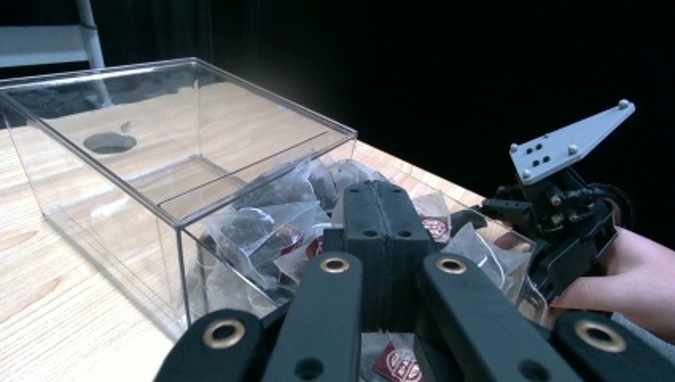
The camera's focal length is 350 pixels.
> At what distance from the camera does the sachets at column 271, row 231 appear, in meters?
about 0.163m
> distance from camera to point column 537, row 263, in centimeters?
about 24.9cm
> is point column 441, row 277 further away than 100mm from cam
nope
